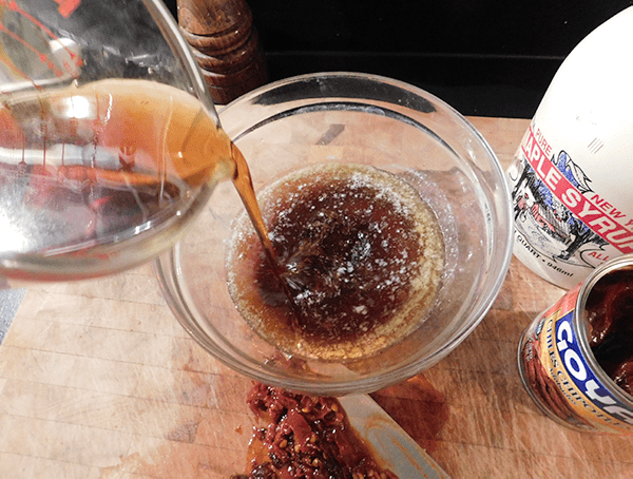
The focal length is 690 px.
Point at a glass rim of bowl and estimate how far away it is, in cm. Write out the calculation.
Position in the image: (389, 376)
Endpoints: (209, 350), (497, 160)
Size in the image = sqrt((497 - 209)**2 + (350 - 160)**2) = 345 px
Actual size ~ 15.6 cm
Distance = focal length * actual size / size in the image = 690 * 15.6 / 345 = 31.2 cm
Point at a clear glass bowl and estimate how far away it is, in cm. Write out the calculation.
Position in the image: (384, 146)
Endpoints: (185, 326), (479, 136)
Size in the image = sqrt((479 - 185)**2 + (326 - 136)**2) = 350 px
Actual size ~ 18.4 cm
Distance = focal length * actual size / size in the image = 690 * 18.4 / 350 = 36.3 cm
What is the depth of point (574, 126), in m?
0.29
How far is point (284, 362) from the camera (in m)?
0.33
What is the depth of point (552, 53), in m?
0.43
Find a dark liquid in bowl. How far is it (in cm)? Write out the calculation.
Position in the image: (338, 263)
Endpoints: (236, 305), (435, 223)
Size in the image = sqrt((435 - 236)**2 + (305 - 223)**2) = 215 px
Actual size ~ 11.2 cm
Distance = focal length * actual size / size in the image = 690 * 11.2 / 215 = 35.9 cm
